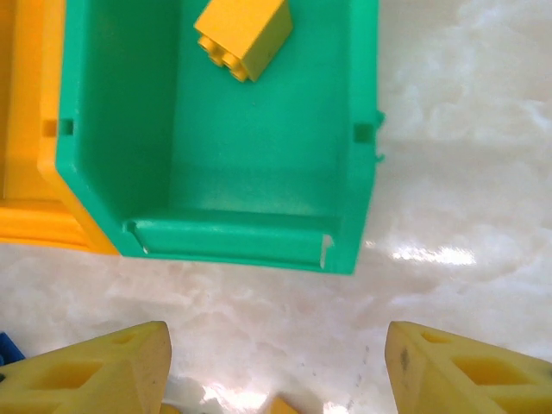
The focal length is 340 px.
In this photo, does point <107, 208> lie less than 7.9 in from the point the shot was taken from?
yep
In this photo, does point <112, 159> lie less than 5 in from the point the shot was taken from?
nope
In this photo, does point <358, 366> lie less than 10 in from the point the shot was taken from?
yep
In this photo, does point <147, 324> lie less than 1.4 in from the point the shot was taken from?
nope
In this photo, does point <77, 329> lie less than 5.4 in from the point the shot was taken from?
nope
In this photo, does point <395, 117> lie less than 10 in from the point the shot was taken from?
yep
